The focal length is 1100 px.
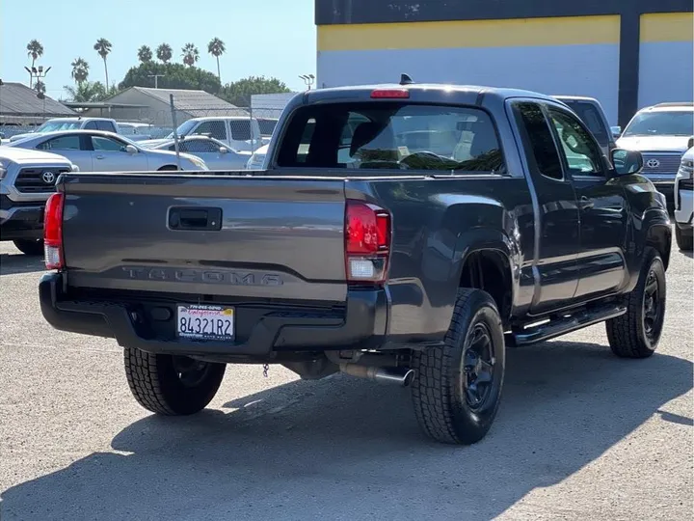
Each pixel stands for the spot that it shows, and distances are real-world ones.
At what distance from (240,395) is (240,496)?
7.22 feet

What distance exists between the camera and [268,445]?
6125 millimetres

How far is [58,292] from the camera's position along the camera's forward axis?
590cm

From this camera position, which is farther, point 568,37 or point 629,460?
point 568,37

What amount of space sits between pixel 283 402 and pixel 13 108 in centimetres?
5914

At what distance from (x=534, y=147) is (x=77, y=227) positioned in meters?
3.01

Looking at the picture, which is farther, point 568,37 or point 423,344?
point 568,37

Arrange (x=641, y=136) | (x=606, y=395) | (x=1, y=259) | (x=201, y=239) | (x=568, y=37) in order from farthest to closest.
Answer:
1. (x=568, y=37)
2. (x=641, y=136)
3. (x=1, y=259)
4. (x=606, y=395)
5. (x=201, y=239)

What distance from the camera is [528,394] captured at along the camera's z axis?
745 cm

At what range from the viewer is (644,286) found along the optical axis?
8539 millimetres

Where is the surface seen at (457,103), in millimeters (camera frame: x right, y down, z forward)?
(704, -999, 7008)

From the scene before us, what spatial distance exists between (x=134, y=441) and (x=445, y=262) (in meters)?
2.04

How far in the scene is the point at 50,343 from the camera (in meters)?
8.98

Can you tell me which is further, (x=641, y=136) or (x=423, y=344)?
(x=641, y=136)

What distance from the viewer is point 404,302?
541cm

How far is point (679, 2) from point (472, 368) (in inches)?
1257

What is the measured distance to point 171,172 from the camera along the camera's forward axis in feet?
22.0

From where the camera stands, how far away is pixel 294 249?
5.32m

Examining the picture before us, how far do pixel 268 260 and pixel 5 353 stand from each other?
398cm

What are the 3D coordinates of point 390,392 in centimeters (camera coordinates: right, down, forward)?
(30, 90, 751)

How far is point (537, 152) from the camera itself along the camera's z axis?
7.17 m

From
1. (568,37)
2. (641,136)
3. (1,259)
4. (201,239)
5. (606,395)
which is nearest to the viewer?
(201,239)

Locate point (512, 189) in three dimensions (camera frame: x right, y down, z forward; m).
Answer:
(0.99, -0.43, 6.61)
